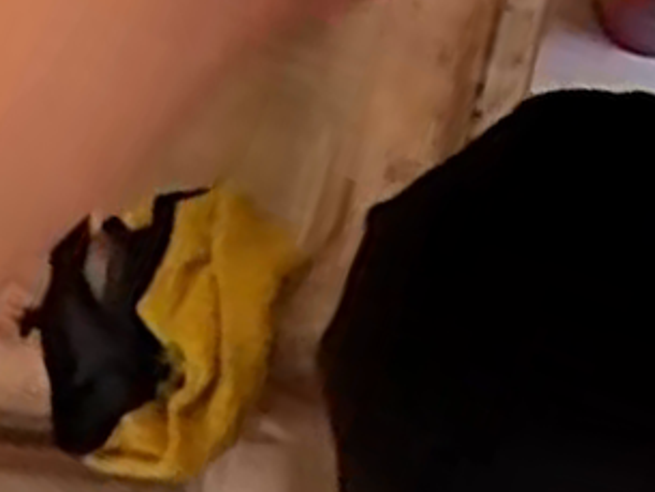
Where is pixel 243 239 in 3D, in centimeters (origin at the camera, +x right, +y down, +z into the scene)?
(-2.9, -0.2, 55.0)

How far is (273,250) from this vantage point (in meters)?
0.554

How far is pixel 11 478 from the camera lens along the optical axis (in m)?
0.797

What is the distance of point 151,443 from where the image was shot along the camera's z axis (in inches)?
21.21

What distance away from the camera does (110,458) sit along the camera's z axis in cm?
56.7

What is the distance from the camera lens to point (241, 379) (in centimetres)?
54.5

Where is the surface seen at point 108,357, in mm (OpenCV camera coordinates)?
(-77, 39, 557)

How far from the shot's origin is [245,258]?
1.793 feet

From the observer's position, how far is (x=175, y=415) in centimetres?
54.2

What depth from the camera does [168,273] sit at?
55.6cm

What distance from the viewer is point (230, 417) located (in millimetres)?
547
